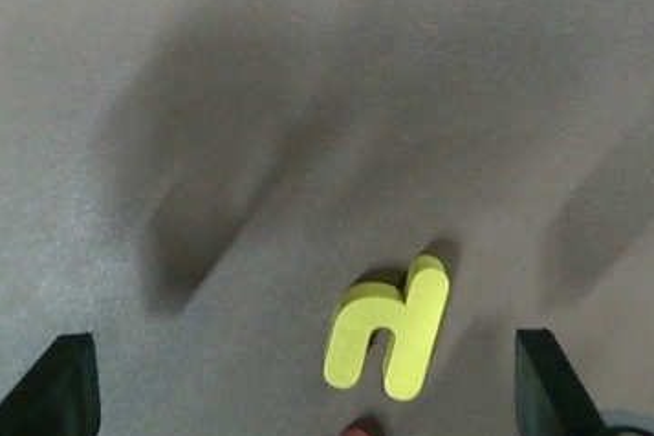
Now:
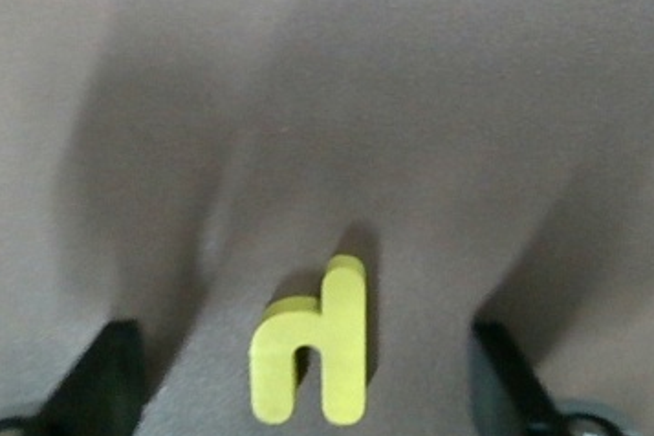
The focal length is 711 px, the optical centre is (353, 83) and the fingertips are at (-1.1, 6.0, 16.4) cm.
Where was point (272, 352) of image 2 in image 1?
[354, 328]
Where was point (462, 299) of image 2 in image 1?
[527, 302]
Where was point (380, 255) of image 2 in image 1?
[460, 259]
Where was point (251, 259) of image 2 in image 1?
[343, 242]
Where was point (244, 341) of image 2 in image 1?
[326, 313]
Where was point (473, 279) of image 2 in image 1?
[540, 284]
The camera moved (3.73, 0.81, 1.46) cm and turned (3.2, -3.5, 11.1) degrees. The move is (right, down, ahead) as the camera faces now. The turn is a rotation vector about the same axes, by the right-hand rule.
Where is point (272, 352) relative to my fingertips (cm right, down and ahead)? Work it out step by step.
In image 1: (354, 328)
Lens distortion: small
Without the rotation = (354, 328) rotated by (-3.2, 3.5, -11.1) degrees = (450, 365)
Parallax in x = 450 − 272 = 178 px
Pixels from centre = 450 − 353 = 97 px
Depth = (focal length × move right − pixels from centre × move ahead) / parallax = (711 × 3.73 − 97 × 1.46) / 178 = (2652.03 − 141.62) / 178 = 2510.41 / 178 = 14.1 cm
Right of the camera = (x − centre x) × depth / focal length = (272 − 353) × 14.1 / 711 = -1.6 cm
Down from the camera = (y − centre y) × depth / focal length = (352 − 83) × 14.1 / 711 = 5.3 cm
Offset = (right, down, depth) − fingertips = (-1.6, 5.3, 14.1) − (-1.1, 6.0, 16.4) = (-0.5, -0.7, -2.3) cm
Between the fingers? yes
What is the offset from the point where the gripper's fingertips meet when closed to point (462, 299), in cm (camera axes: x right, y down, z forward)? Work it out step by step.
In image 1: (527, 302)
Lens distortion: small
Without the rotation = (527, 302) rotated by (-3.2, 3.5, -11.1) degrees = (622, 307)
Parallax in x = 622 − 462 = 160 px
Pixels from centre = 622 − 353 = 269 px
Depth = (focal length × move right − pixels from centre × move ahead) / parallax = (711 × 3.73 − 269 × 1.46) / 160 = (2652.03 − 392.74) / 160 = 2259.29 / 160 = 14.1 cm
Right of the camera = (x − centre x) × depth / focal length = (462 − 353) × 14.1 / 711 = 2.2 cm
Down from the camera = (y − centre y) × depth / focal length = (299 − 83) × 14.1 / 711 = 4.3 cm
Offset = (right, down, depth) − fingertips = (2.2, 4.3, 14.1) − (-1.1, 6.0, 16.4) = (3.3, -1.7, -2.3) cm
Between the fingers? no
